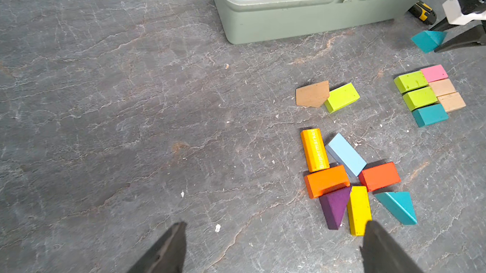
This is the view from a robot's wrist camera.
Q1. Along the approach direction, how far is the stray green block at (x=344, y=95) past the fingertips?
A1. 12.1 in

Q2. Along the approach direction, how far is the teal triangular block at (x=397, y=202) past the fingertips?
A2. 7.2 in

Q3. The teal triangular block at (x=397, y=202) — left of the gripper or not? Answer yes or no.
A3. no

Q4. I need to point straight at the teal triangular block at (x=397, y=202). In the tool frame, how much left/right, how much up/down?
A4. right: 6.8 in / down: 7.1 in

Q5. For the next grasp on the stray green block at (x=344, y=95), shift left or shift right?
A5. right

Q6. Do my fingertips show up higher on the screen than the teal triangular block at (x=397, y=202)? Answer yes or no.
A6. no

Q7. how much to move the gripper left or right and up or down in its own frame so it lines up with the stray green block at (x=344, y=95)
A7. right: 4.7 in / down: 3.4 in

